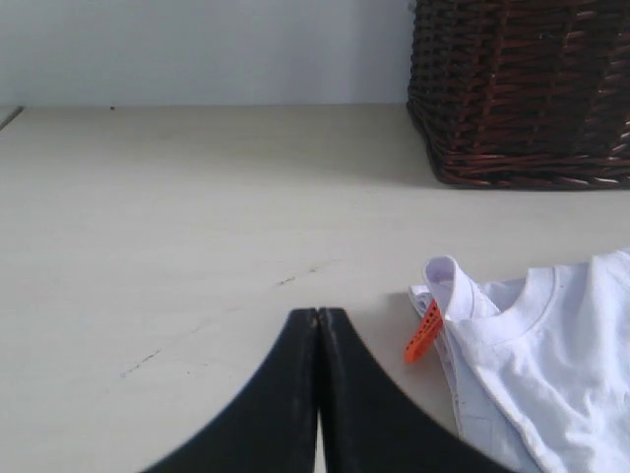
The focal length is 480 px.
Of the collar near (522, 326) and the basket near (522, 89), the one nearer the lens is the collar.
